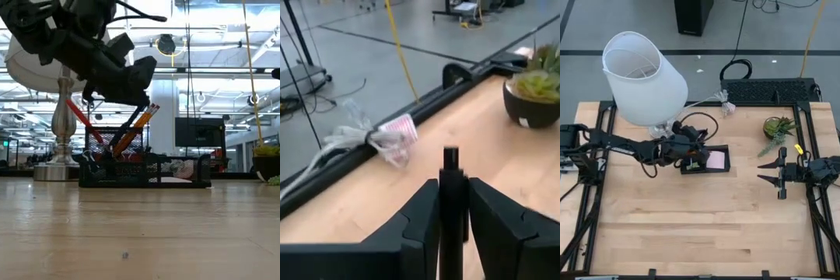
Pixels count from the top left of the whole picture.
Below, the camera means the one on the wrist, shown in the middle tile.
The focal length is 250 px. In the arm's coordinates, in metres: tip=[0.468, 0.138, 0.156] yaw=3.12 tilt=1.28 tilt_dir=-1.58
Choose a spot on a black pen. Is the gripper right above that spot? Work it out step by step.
Black pen: pixel (450, 204)
Spot straight below the gripper: (450, 186)
Gap right in the image ≈ -0.001 m
Gap up in the image ≈ -0.008 m
Image right, in the arm's axes = (cos(yaw), sin(yaw)) = (cos(3.12), sin(3.12)) = (-1.000, 0.022)
Image up, in the arm's axes = (-sin(yaw), cos(yaw)) = (-0.022, -1.000)
Move = gap right * image right + gap up * image up = -0.001 * (-1.000, 0.022) + (-0.008) * (-0.022, -1.000) = (0.001, 0.008) m
New position = tip + move = (0.468, 0.138) + (0.001, 0.008) = (0.469, 0.146) m
Length of the move = sqrt(0.001^2 + 0.008^2) = 0.008 m
Lined up (within 0.02 m)? 0.008 < 0.02, so yes
